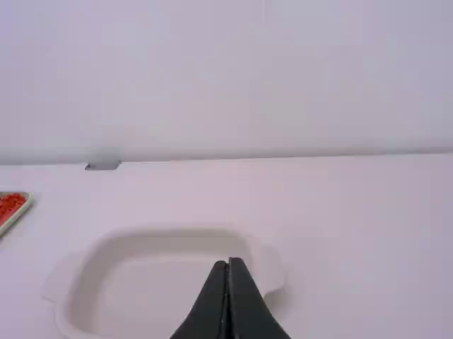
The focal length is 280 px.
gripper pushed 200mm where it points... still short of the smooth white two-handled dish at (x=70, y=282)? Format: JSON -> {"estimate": false}
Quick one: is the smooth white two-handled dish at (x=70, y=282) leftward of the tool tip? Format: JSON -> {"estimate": true}
